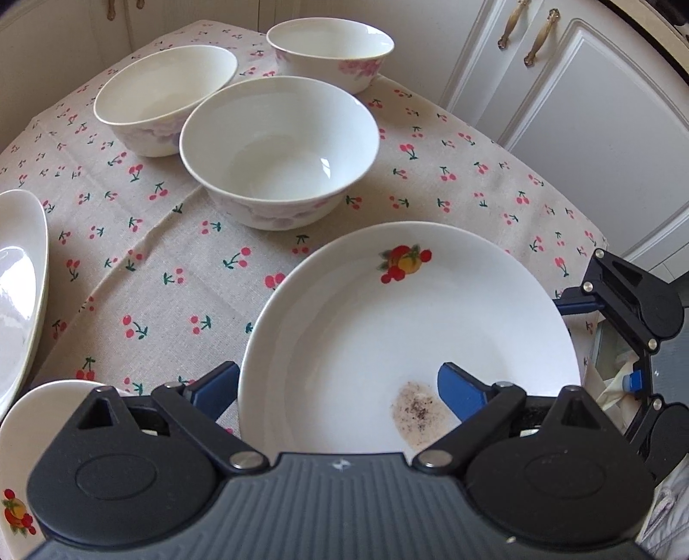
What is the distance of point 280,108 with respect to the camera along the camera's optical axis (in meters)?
0.180

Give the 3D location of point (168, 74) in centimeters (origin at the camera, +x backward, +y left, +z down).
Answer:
(-19.2, 14.3, -17.7)

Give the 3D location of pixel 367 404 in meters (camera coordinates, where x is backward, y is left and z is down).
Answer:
(-0.152, -0.013, 0.057)

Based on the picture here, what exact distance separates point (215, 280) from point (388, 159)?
0.498 feet

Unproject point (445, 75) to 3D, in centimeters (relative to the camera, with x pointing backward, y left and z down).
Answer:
(-54.4, -22.1, -45.3)

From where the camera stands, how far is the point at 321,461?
59 mm

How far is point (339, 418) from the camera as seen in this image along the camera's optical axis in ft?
0.482

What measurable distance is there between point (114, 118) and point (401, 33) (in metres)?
0.617

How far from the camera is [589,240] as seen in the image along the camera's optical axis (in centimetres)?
23.6

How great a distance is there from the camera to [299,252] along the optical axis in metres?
0.184

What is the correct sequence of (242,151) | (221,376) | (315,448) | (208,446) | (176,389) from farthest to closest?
(242,151) → (315,448) → (221,376) → (176,389) → (208,446)

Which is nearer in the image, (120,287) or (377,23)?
(120,287)

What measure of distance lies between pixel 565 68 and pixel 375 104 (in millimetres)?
455

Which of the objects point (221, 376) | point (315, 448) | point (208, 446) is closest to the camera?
point (208, 446)

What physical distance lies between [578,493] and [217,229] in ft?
0.658

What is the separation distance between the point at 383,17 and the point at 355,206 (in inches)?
23.89

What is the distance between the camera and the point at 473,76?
508 mm

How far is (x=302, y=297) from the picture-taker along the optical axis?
5.75 inches

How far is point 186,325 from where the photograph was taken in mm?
156

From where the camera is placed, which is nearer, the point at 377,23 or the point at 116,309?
the point at 116,309

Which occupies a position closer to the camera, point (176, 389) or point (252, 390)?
point (176, 389)

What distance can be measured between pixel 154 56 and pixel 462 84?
0.593 m

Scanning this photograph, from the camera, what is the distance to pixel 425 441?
0.147 metres
